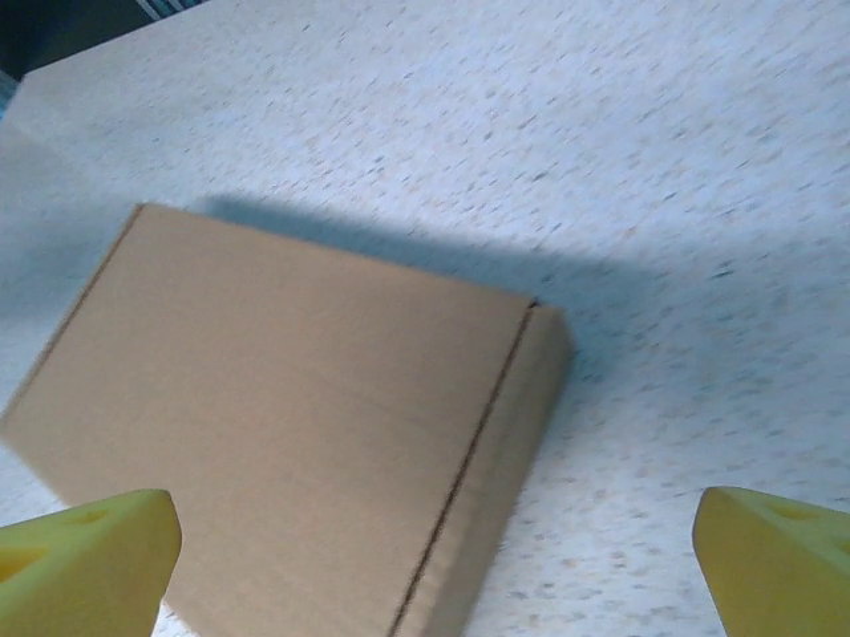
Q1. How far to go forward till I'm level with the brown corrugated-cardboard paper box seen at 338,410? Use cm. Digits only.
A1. 9.8

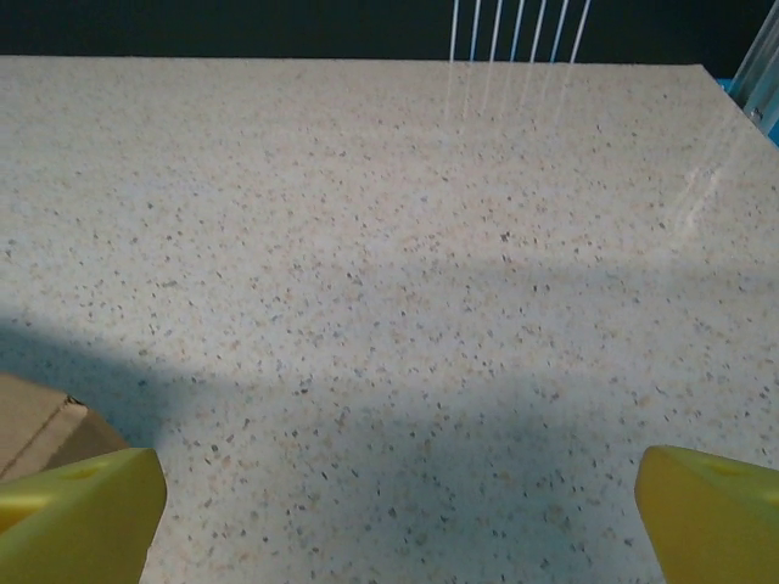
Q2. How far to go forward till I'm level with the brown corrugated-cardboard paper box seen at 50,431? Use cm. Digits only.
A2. 4.5

